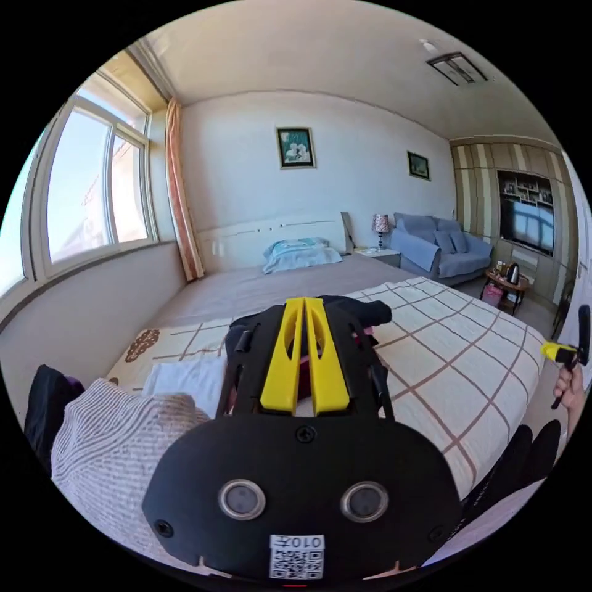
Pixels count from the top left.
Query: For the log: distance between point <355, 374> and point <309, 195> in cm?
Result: 234 cm
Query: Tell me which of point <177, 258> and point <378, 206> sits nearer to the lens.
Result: point <177, 258>
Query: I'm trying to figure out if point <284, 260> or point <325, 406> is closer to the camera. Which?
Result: point <325, 406>
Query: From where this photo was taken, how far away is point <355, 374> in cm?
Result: 7 cm
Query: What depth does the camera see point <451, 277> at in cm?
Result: 174 cm
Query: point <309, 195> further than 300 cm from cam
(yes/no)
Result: no
